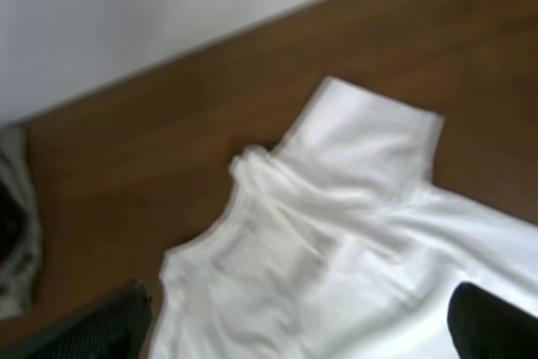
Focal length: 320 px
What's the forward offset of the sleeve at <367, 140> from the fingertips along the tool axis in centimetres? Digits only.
28.1

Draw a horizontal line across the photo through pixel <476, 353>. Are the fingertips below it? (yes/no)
No.

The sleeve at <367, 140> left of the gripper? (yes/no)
No.

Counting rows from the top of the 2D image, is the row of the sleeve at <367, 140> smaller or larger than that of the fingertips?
Smaller.

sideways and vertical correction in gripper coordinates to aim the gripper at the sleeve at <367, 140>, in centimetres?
right by 7.5, then down by 4.2

